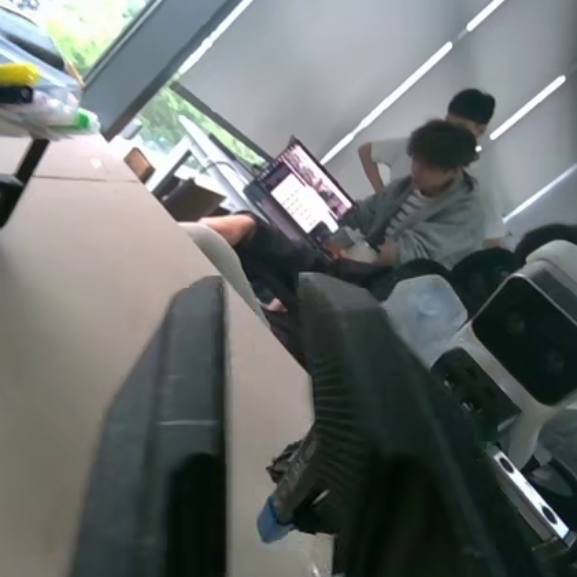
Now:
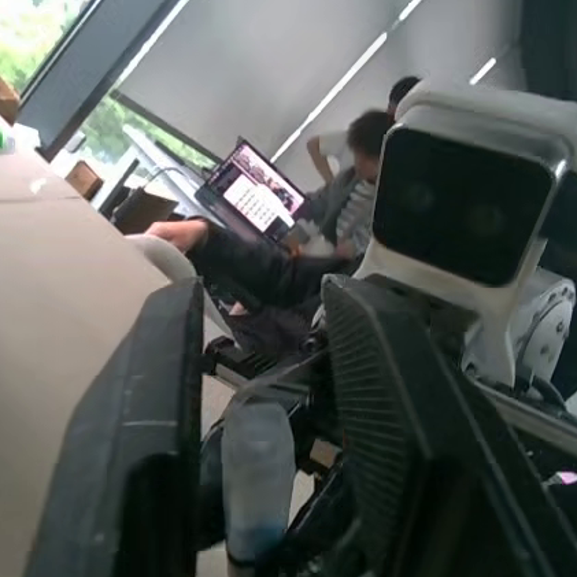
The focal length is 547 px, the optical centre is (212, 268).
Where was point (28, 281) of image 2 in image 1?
[91, 255]
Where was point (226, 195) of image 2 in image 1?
[274, 193]
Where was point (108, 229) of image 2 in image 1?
[164, 215]
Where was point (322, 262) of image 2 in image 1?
[365, 268]
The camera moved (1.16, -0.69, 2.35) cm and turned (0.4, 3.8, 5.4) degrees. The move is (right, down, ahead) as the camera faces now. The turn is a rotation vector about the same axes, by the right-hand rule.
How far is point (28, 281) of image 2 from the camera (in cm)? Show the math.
Same point in image 1: (91, 255)
Lens distortion: small
Corrected for the turn = (91, 255) rotated by (-0.4, -3.8, -5.4) degrees = (52, 272)
Disparity in x = 52 − 28 = 24 px
Pixels from centre = 52 − 212 = -160 px
Depth = (focal length × move right − pixels from centre × move ahead) / disparity = (547 × 1.16 − (-160) × 2.35) / 24 = (634.52 − (-376)) / 24 = 1010.52 / 24 = 42.1 cm
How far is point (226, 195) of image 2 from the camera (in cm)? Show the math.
Same point in image 1: (274, 193)
Lens distortion: small
Corrected for the turn = (274, 193) rotated by (-0.4, -3.8, -5.4) degrees = (230, 193)
Disparity in x = 230 − 226 = 4 px, too small to triangulate
Depth by eye ≈ 151.8 cm
